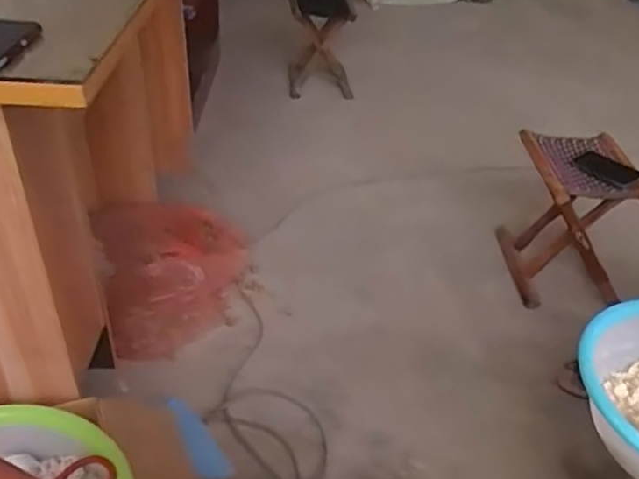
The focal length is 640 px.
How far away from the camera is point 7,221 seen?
875 millimetres

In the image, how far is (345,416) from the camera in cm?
139.3

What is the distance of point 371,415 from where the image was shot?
54.88 inches

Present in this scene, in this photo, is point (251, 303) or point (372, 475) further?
point (251, 303)

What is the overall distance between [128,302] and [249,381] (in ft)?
1.245

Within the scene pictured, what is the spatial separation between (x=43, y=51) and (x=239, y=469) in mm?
779

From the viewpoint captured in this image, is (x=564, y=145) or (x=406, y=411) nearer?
(x=406, y=411)

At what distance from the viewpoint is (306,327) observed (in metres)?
1.616

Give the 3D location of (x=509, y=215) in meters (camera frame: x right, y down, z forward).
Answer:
(0.624, -0.077, 2.063)

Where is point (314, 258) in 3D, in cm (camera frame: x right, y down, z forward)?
(-1.3, 5.7, 187.3)

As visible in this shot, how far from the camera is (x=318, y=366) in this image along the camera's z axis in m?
1.458

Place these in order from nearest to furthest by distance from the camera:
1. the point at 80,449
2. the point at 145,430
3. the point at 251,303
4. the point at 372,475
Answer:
1. the point at 80,449
2. the point at 145,430
3. the point at 372,475
4. the point at 251,303

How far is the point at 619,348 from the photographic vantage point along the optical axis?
1.041 m

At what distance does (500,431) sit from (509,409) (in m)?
0.068

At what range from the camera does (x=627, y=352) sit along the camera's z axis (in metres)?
1.049

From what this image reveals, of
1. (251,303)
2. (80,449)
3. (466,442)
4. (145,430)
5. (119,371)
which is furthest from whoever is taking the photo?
(251,303)

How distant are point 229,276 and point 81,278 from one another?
382 millimetres

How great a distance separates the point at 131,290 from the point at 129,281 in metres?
0.026

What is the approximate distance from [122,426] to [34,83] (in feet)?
1.832

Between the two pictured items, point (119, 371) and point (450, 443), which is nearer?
point (450, 443)

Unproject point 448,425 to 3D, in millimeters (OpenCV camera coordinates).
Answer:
(275, 397, 1345)

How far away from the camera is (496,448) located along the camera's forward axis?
1.284 meters

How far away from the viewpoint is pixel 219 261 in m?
1.664
